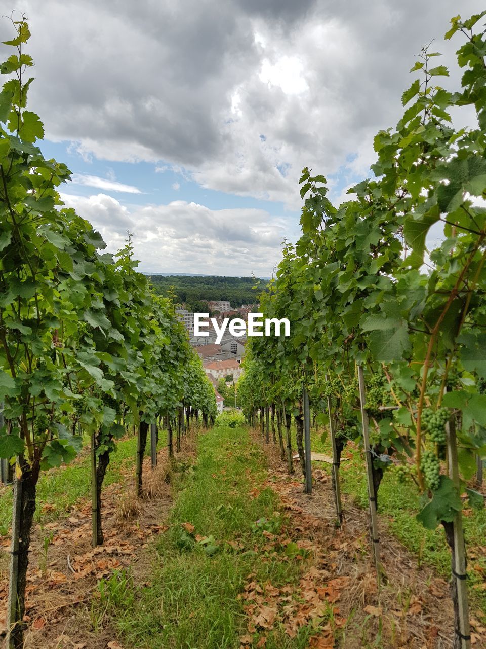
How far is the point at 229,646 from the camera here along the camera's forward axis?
2.67 m

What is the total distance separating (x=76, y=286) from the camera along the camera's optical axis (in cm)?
276

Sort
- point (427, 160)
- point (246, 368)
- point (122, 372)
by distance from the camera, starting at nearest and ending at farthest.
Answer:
1. point (427, 160)
2. point (122, 372)
3. point (246, 368)

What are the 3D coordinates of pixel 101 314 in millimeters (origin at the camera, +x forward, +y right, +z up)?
(3311, -1312, 92)

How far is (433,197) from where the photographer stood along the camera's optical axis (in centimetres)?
133

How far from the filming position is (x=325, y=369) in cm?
420

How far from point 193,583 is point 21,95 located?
3.91m

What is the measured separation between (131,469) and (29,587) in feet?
16.4

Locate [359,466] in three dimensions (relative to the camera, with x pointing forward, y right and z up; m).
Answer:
(6.73, 2.20, -2.67)

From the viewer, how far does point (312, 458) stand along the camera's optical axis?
7.89 m

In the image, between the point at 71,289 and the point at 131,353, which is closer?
the point at 71,289

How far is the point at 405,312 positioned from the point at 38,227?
1.98 metres

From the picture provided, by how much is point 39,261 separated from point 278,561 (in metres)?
3.61

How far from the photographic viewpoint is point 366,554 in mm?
3590

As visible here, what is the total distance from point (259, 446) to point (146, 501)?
6.03 meters

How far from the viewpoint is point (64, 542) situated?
427 centimetres

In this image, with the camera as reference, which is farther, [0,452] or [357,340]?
[357,340]

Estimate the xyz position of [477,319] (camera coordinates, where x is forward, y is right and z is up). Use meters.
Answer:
(1.59, 1.04, 0.02)

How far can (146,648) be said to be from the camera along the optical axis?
2.64 meters

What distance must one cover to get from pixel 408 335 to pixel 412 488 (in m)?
0.93

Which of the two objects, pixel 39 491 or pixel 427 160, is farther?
pixel 39 491

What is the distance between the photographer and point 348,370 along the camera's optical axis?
141 inches

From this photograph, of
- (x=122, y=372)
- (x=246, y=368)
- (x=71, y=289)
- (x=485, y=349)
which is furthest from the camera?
(x=246, y=368)
